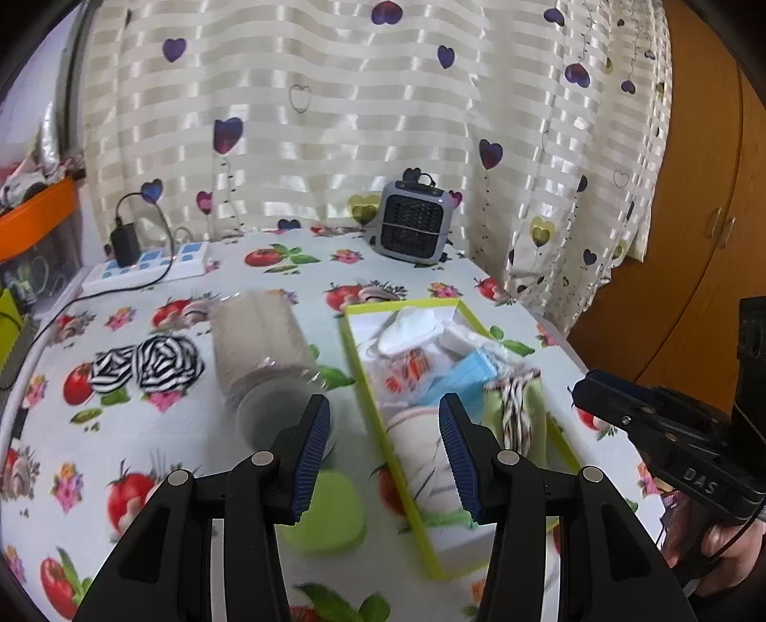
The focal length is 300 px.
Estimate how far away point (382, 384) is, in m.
0.247
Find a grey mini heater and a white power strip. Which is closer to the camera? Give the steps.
Grey mini heater: at (408, 227), depth ≈ 46.0 cm
White power strip: at (190, 262), depth ≈ 38.0 cm
Comparison: 38.0 < 46.0
Closer: white power strip
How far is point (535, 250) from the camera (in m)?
0.647
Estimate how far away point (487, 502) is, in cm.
6.4
